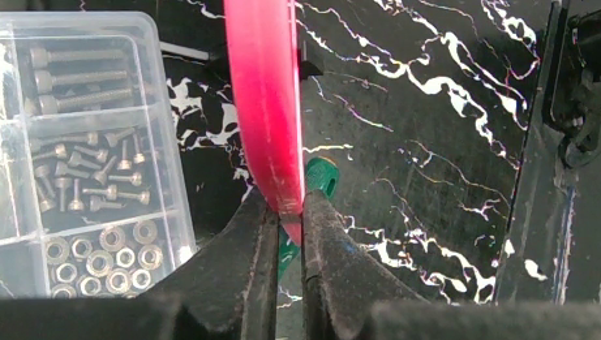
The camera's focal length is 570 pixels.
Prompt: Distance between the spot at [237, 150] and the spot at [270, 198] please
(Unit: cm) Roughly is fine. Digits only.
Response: 23

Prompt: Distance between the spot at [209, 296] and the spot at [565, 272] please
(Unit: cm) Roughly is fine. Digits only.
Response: 47

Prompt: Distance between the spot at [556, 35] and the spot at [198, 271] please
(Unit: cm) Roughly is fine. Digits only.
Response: 52

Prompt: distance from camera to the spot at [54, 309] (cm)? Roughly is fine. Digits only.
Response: 3

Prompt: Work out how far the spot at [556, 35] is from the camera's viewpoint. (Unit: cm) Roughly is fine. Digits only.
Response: 52

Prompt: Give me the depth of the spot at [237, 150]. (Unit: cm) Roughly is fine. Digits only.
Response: 34

